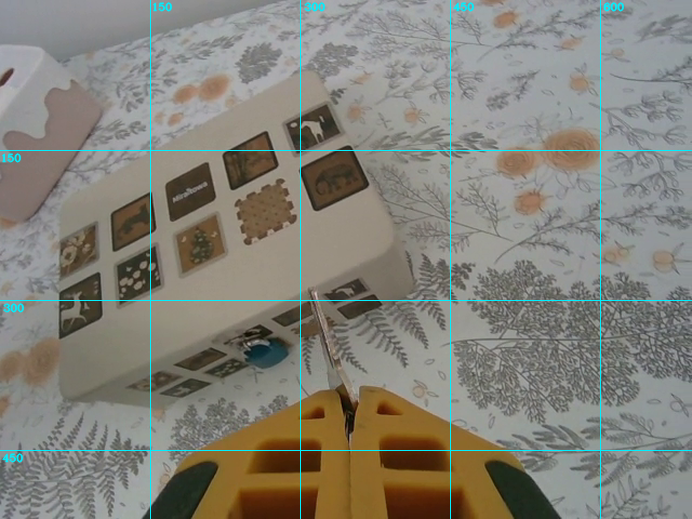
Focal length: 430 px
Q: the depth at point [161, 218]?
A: Its depth is about 31.2 cm.
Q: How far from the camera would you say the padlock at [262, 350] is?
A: It's 30.0 cm away.
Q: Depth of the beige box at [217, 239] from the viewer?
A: Approximately 28.8 cm.
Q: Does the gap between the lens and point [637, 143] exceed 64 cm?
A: No.
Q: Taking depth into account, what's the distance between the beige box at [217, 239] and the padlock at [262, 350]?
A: My estimate is 8.4 cm.
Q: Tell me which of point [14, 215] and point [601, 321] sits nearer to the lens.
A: Point [601, 321] is closer to the camera.
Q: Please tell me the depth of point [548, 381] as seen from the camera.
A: I'd estimate 26.9 cm.
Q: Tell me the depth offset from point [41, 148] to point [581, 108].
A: -14.8 cm.
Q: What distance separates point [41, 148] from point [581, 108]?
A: roughly 56.2 cm
